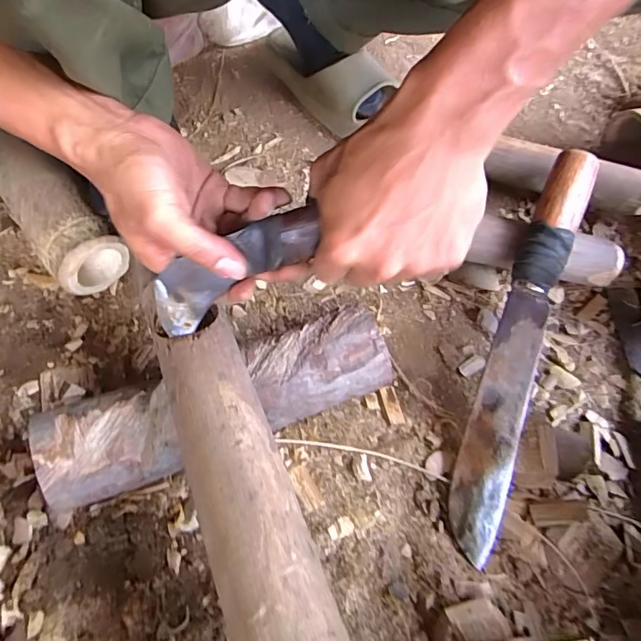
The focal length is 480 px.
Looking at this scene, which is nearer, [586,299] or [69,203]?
[69,203]

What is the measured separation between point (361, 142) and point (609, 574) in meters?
0.352

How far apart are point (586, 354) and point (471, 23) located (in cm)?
33.8

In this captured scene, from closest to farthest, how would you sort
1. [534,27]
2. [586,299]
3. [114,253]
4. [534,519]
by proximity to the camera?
[534,27], [534,519], [114,253], [586,299]

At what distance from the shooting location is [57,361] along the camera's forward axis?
0.418m

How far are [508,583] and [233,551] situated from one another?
21.4 centimetres

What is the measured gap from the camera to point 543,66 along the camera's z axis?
0.215 m

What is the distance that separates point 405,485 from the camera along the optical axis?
395 mm

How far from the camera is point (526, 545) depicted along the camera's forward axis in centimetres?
37.8

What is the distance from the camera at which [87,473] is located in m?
0.339

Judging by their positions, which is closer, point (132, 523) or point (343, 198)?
point (343, 198)

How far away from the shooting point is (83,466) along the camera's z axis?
33.8 cm

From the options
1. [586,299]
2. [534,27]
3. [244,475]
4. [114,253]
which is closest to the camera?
[534,27]

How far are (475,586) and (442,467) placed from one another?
0.256ft

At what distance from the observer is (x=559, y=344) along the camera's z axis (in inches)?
17.81

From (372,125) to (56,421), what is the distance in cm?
29.7

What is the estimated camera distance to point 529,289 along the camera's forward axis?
410 millimetres

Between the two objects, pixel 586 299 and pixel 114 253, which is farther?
pixel 586 299

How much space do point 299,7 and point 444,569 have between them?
1.764 ft

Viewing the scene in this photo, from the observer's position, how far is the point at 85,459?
1.112ft

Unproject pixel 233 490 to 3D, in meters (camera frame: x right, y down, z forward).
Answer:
(-0.051, 0.096, 0.281)

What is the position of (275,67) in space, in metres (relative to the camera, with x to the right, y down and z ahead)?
(-0.060, -0.326, 0.580)

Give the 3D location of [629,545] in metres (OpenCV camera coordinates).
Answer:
(0.222, 0.161, 0.385)
